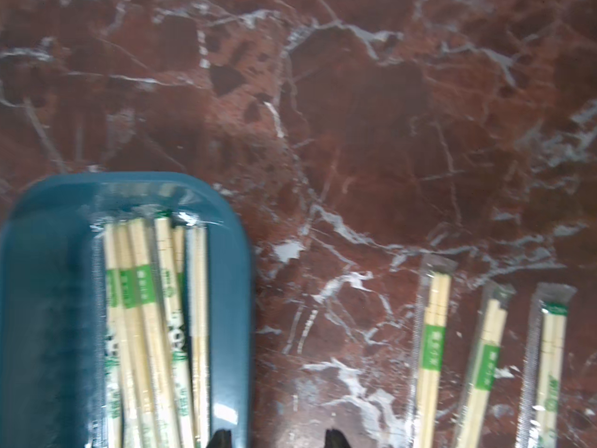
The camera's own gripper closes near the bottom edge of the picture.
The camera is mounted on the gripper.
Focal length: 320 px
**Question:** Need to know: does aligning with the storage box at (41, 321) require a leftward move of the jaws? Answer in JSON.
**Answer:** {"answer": true}

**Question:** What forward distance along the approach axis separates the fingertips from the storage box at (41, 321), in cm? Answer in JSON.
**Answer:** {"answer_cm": 12.1}

